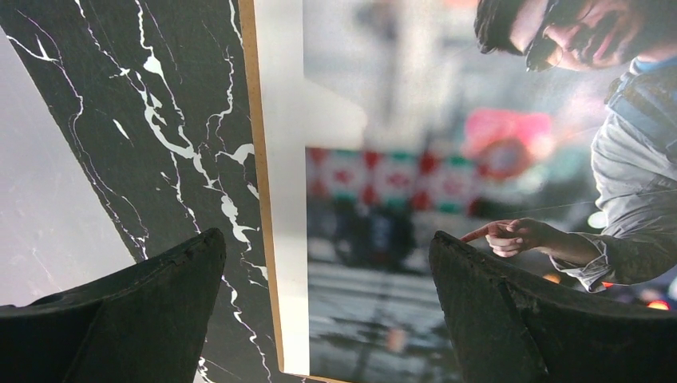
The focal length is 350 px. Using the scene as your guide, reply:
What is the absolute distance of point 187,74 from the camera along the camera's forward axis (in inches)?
5.33

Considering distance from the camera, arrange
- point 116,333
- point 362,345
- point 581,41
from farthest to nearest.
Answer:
point 362,345 > point 581,41 > point 116,333

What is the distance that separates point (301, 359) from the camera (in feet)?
0.742

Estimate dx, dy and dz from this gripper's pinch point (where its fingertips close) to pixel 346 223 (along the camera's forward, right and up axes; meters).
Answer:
(0.008, 0.009, 0.005)

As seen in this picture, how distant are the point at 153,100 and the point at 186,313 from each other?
0.297ft

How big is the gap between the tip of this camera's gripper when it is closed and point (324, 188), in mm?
20

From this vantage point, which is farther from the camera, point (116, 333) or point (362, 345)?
point (362, 345)

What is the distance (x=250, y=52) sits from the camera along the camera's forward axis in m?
0.125

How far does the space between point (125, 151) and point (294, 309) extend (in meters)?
0.121

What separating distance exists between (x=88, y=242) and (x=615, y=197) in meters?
0.268

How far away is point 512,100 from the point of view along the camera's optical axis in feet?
0.376

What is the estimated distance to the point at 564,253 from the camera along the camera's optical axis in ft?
0.459

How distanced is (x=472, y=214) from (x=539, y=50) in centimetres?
6.3

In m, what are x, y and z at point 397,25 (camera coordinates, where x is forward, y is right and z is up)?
(0.110, 0.021, 0.054)

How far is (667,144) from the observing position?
11.1cm

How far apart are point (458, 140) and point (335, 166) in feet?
0.159

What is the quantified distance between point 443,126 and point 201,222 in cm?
12.7

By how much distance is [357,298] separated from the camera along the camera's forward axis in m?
0.183

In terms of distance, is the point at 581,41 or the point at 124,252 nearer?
the point at 581,41

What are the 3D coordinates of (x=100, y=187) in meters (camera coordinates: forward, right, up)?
(0.181, -0.123, 0.004)

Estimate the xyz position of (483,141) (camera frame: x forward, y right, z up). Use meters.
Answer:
(0.124, 0.055, 0.019)

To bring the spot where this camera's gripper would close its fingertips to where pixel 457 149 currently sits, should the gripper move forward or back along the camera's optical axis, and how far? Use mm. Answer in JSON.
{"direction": "back", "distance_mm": 22}

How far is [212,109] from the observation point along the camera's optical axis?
142 mm

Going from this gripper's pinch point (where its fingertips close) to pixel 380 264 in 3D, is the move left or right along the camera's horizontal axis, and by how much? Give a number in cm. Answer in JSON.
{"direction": "right", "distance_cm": 2.5}

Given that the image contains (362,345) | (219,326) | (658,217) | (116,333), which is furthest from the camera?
(219,326)

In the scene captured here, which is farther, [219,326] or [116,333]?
[219,326]

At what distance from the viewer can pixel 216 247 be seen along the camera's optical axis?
138 millimetres
